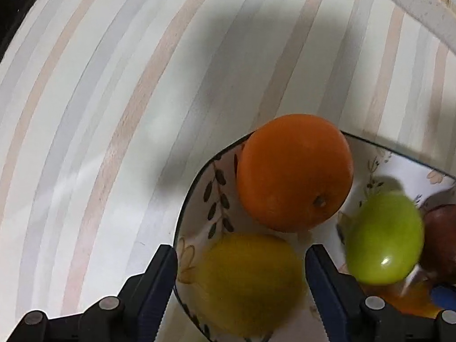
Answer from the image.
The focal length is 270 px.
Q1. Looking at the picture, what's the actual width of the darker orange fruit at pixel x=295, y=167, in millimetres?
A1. 56 mm.

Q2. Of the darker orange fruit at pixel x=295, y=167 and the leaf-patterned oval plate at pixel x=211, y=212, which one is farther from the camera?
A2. The leaf-patterned oval plate.

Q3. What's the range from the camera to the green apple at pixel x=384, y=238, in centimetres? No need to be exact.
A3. 14 cm.

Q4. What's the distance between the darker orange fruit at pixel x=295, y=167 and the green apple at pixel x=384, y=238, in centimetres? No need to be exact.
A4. 7 cm.

